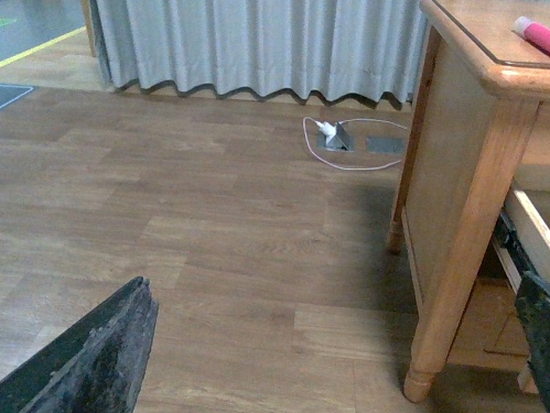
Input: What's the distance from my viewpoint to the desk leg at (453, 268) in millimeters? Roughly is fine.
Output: 494 mm.
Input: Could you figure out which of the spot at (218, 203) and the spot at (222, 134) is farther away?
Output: The spot at (222, 134).
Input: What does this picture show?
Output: It shows a room with a wood-look floor, a desk on the right, a curtain at the back, a cord on the floor, and dark gripper fingers at the lower edges.
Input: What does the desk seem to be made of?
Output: Wood
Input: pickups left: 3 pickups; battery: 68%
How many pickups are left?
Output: 3 pickups
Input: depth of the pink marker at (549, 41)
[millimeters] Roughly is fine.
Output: 385 mm.
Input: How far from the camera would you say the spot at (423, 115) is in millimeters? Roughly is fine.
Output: 750 mm.
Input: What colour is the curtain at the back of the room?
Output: The curtain is a pale greyish blue.
